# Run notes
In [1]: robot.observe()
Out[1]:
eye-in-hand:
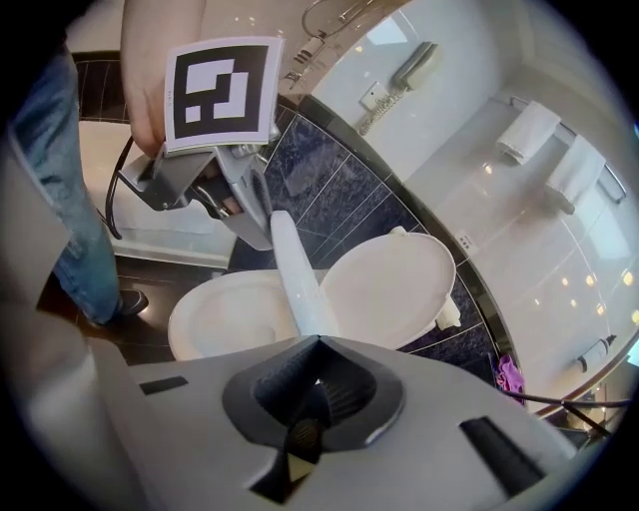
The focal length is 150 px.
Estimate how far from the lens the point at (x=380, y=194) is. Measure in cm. 68.4
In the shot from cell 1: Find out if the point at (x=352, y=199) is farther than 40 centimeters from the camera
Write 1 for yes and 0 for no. 1
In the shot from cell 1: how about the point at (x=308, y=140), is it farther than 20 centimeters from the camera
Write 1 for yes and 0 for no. 1
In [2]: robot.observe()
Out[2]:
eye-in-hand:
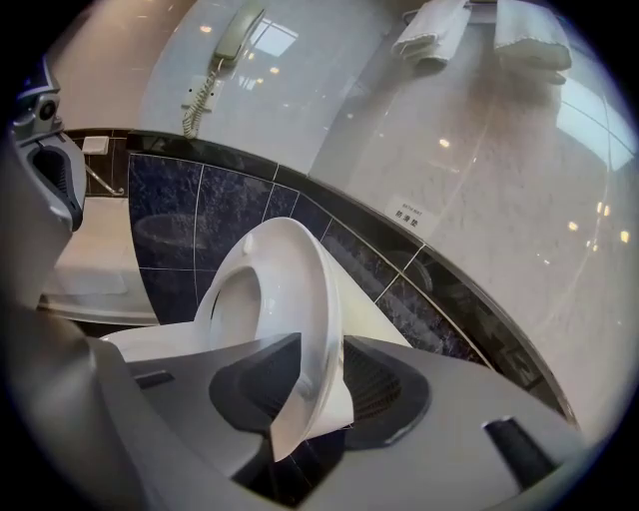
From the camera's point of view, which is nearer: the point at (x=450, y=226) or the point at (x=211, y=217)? point at (x=450, y=226)
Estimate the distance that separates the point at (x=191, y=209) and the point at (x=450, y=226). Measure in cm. 65.4
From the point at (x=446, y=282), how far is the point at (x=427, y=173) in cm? 19.3
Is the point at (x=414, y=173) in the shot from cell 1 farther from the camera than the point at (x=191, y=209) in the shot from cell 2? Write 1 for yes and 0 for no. 1
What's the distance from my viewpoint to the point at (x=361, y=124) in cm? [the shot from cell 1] 38.3
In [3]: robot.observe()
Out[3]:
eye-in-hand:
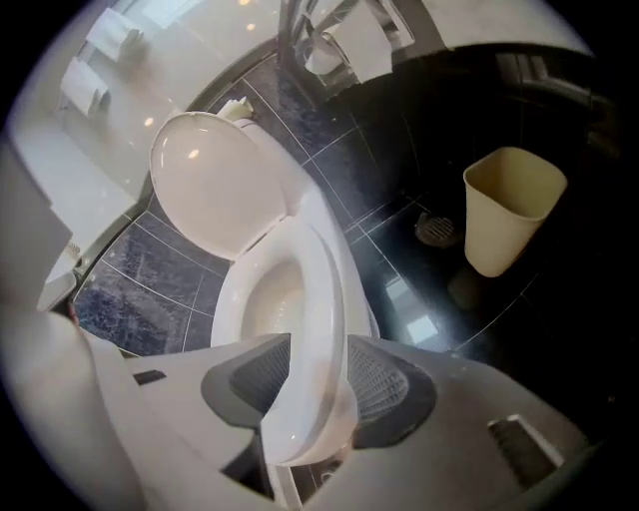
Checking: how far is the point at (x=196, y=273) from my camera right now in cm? 58.6
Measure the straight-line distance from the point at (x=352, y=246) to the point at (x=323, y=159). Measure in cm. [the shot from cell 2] 32.3
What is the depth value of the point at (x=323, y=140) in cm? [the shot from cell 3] 49.6
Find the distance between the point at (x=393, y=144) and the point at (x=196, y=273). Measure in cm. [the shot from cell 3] 108.3
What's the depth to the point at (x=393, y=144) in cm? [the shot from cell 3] 53.9
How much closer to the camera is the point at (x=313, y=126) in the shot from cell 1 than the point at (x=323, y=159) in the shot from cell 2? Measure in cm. 7.9
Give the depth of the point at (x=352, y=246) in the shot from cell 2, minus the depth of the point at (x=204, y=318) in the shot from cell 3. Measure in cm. -16.7
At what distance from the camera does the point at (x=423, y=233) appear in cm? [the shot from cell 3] 55.8
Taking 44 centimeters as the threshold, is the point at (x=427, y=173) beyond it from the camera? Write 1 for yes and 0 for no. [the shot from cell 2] 0
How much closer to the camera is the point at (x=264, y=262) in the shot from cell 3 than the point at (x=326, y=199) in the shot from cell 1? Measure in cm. 25.0
